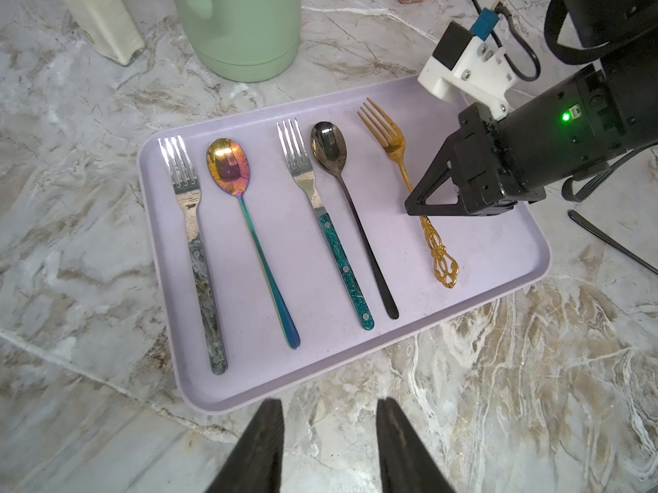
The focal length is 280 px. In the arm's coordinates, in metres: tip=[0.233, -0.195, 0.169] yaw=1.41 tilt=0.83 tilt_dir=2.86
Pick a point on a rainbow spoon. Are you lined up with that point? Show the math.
Rainbow spoon: pixel (227, 161)
Going straight down, the gripper lands at: (313, 380)
Error right in the picture ≈ -0.089 m
Error up in the picture ≈ 0.188 m
Picture right, in the arm's axes = (cos(yaw), sin(yaw)) = (cos(1.41), sin(1.41)) = (0.160, 0.987)
Picture up, in the arm's axes = (-sin(yaw), cos(yaw)) = (-0.987, 0.160)
Move = error right * picture right + error up * picture up = -0.089 * (0.160, 0.987) + 0.188 * (-0.987, 0.160) = (-0.200, -0.058) m
Goal = tip + move = (0.233, -0.195) + (-0.200, -0.058) = (0.033, -0.253) m
Length of the move = sqrt((-0.200)^2 + (-0.058)^2) = 0.208 m
Lined up (within 0.02 m)? 0.208 >= 0.02, so no
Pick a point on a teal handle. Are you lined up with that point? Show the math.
Teal handle: pixel (361, 309)
Going straight down, the gripper lands at: (313, 380)
Error right in the picture ≈ 0.044 m
Error up in the picture ≈ 0.056 m
Picture right, in the arm's axes = (cos(yaw), sin(yaw)) = (cos(1.41), sin(1.41)) = (0.160, 0.987)
Picture up, in the arm's axes = (-sin(yaw), cos(yaw)) = (-0.987, 0.160)
Move = error right * picture right + error up * picture up = 0.044 * (0.160, 0.987) + 0.056 * (-0.987, 0.160) = (-0.048, 0.052) m
Goal = tip + move = (0.233, -0.195) + (-0.048, 0.052) = (0.185, -0.143) m
Length of the move = sqrt((-0.048)^2 + 0.052^2) = 0.071 m
Lined up (within 0.02 m)? 0.071 >= 0.02, so no
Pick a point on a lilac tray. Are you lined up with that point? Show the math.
Lilac tray: pixel (499, 247)
Going straight down, the gripper lands at: (313, 380)
Error right in the picture ≈ 0.197 m
Error up in the picture ≈ 0.120 m
Picture right, in the arm's axes = (cos(yaw), sin(yaw)) = (cos(1.41), sin(1.41)) = (0.160, 0.987)
Picture up, in the arm's axes = (-sin(yaw), cos(yaw)) = (-0.987, 0.160)
Move = error right * picture right + error up * picture up = 0.197 * (0.160, 0.987) + 0.120 * (-0.987, 0.160) = (-0.087, 0.214) m
Goal = tip + move = (0.233, -0.195) + (-0.087, 0.214) = (0.146, 0.019) m
Length of the move = sqrt((-0.087)^2 + 0.214^2) = 0.231 m
Lined up (within 0.02 m)? 0.231 >= 0.02, so no
